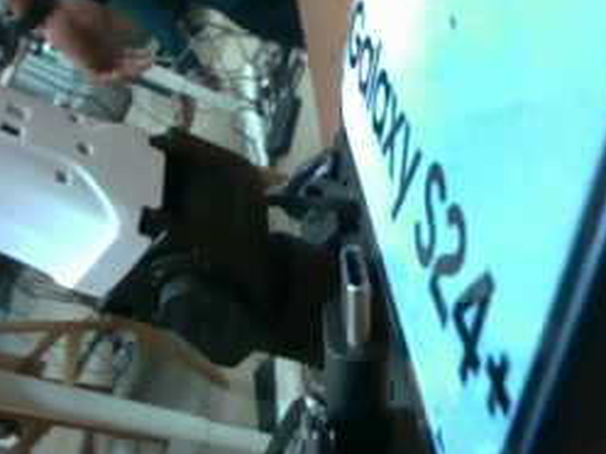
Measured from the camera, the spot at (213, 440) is 2.357 metres away.
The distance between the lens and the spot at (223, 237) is 0.357 metres.
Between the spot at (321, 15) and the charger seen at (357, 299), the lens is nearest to the charger seen at (357, 299).
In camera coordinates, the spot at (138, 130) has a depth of 0.366 metres.
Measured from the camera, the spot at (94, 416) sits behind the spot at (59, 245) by 1.891 metres.
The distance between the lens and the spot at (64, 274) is 0.352 metres.
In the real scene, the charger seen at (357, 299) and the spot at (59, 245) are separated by 0.273 metres, point to point.
